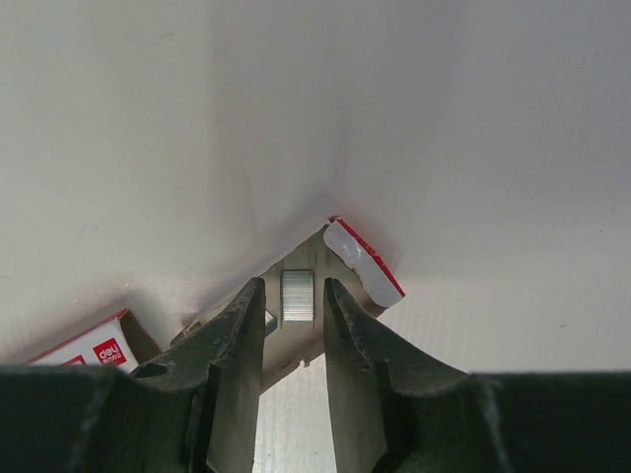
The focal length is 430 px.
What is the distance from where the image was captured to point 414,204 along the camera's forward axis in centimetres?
15.3

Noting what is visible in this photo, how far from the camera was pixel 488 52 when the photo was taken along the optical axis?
139 mm

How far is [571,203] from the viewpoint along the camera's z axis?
15.5 centimetres

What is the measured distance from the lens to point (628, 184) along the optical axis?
15.4cm

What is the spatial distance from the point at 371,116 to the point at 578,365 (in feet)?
0.43

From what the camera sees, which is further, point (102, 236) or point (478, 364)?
point (478, 364)

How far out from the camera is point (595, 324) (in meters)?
0.17

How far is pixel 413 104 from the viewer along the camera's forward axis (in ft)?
0.47

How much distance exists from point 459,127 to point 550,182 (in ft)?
0.13

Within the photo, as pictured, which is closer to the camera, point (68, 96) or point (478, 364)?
point (68, 96)

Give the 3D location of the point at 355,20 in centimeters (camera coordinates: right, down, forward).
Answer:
(1.2, -6.9, 13.4)

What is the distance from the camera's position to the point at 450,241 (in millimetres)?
158

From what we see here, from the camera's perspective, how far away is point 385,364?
77mm

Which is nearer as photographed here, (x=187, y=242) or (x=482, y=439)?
(x=482, y=439)

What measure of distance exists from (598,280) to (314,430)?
0.13m

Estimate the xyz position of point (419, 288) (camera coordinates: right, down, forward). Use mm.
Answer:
(39, 20, 162)

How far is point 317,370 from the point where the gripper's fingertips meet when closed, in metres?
0.04

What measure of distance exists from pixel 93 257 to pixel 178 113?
0.06 meters

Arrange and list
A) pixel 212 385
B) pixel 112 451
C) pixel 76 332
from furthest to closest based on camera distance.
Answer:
1. pixel 76 332
2. pixel 212 385
3. pixel 112 451

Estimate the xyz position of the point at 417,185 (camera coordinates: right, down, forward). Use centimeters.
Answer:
(3.6, -1.8, 15.1)

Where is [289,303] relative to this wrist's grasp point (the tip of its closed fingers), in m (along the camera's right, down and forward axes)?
(-0.002, 0.008, 0.009)

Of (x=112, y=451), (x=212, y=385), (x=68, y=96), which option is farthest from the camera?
(x=68, y=96)

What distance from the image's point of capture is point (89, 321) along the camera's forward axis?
0.16 metres

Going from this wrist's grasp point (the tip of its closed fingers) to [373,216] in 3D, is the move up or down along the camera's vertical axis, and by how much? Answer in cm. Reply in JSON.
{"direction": "up", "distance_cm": 2.5}

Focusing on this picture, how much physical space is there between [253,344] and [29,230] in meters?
0.11

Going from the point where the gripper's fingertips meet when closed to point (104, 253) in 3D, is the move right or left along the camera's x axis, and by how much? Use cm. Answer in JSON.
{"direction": "left", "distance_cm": 7.1}
